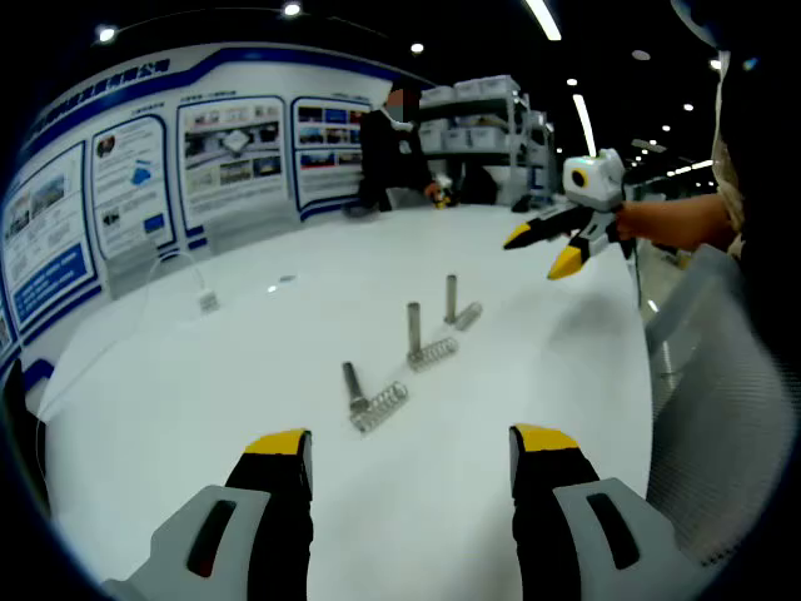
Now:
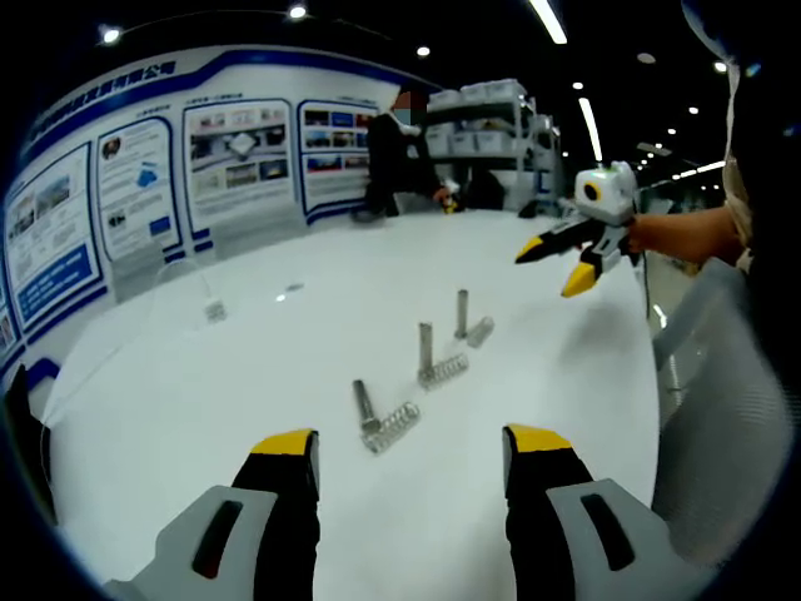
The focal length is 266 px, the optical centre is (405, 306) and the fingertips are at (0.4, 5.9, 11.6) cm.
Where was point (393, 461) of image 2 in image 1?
[382, 440]
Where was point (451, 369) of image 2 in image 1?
[439, 352]
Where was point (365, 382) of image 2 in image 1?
[354, 364]
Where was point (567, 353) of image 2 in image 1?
[557, 338]
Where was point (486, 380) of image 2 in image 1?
[475, 362]
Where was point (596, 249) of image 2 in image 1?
[583, 234]
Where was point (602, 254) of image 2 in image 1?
[589, 239]
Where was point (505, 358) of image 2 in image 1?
[494, 342]
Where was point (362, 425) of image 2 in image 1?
[350, 405]
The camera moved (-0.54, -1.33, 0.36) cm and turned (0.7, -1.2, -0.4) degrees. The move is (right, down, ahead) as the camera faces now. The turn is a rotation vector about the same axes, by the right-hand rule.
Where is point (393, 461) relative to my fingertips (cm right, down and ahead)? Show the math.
Match in image 1: (382, 440)
Lens distortion: too large to triangulate
Estimated depth ≈ 17.1 cm
Right of the camera ≈ -0.9 cm
Down from the camera ≈ 11.3 cm
Offset = (right, down, depth) - fingertips = (-0.9, 11.3, 17.1) - (0.4, 5.9, 11.6) = (-1.3, 5.4, 5.5) cm
Between the fingers? no
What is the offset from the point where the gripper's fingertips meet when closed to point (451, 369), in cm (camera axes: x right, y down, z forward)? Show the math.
Match in image 1: (439, 352)
Lens distortion: too large to triangulate
Estimated depth ≈ 25.9 cm
Right of the camera ≈ 4.6 cm
Down from the camera ≈ 6.3 cm
Offset = (right, down, depth) - fingertips = (4.6, 6.3, 25.9) - (0.4, 5.9, 11.6) = (4.2, 0.4, 14.3) cm
Between the fingers? no
